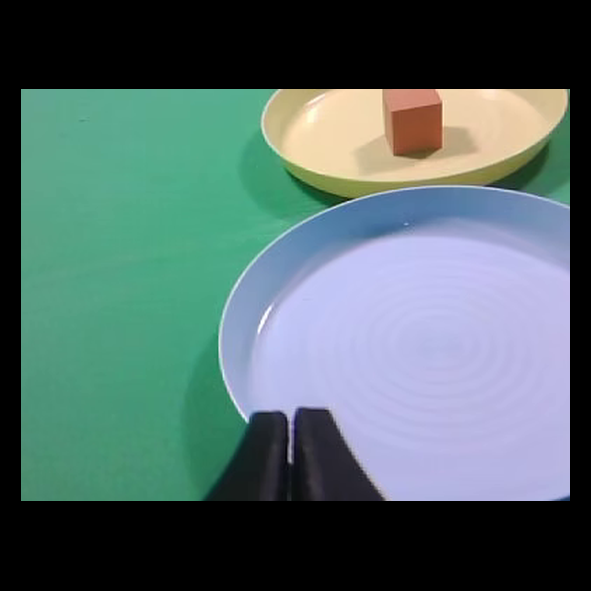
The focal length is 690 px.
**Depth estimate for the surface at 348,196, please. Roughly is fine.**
about 415 mm

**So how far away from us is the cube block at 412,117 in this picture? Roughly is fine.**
about 438 mm

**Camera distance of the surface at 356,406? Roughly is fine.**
about 299 mm

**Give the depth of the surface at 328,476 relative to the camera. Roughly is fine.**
about 93 mm

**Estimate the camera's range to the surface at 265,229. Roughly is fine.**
about 417 mm

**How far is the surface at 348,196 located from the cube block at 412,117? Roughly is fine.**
about 71 mm

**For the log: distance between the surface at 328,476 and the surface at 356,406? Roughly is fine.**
about 209 mm

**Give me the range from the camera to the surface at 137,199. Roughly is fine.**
about 461 mm

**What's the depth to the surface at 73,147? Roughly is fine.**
about 531 mm

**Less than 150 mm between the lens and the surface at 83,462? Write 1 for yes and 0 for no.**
0

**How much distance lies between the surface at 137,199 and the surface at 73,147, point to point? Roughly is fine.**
about 109 mm

